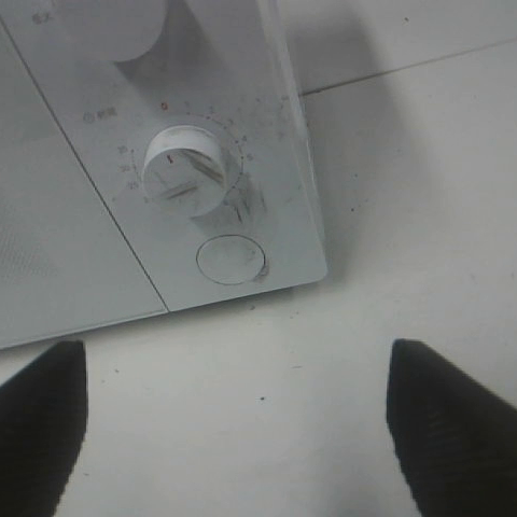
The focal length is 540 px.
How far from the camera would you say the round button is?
About 28 cm
